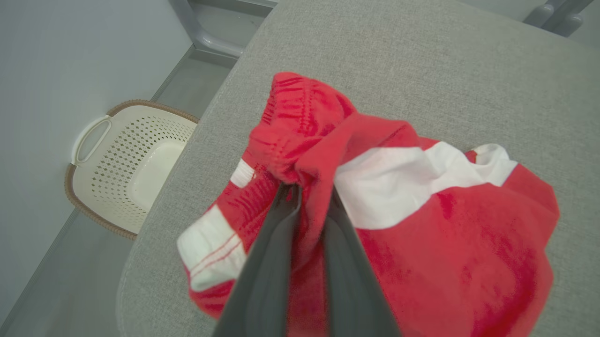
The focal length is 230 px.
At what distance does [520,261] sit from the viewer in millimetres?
141

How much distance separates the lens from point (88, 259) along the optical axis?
0.495 meters

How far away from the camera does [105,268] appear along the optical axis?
48.6cm

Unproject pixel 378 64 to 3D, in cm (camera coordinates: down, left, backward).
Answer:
(-10.2, -8.6, -24.5)

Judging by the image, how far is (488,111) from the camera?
0.218m

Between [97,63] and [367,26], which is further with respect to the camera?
[97,63]

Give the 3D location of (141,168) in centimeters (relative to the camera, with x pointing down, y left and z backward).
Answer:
(2.2, 40.1, -57.0)

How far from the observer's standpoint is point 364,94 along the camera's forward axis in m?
0.231

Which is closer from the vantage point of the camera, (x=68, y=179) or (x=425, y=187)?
(x=425, y=187)

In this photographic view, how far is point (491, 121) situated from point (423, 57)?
9.6cm

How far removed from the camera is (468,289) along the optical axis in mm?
142

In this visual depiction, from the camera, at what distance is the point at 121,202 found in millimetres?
525

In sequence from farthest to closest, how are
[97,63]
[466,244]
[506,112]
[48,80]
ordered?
[97,63]
[48,80]
[506,112]
[466,244]

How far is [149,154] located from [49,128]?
0.194 m

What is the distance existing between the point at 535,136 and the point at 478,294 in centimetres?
16.7

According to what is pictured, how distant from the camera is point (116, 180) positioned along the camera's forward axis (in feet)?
1.741

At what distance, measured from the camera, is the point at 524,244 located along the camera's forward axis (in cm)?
14.3

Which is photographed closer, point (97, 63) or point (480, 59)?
point (480, 59)

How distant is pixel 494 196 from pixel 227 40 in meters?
0.766

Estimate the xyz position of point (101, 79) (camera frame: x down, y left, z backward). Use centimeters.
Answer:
(-16.6, 41.2, -45.9)

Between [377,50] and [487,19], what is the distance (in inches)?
6.34

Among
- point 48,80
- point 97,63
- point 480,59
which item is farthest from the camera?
point 97,63

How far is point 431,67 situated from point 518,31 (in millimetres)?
145
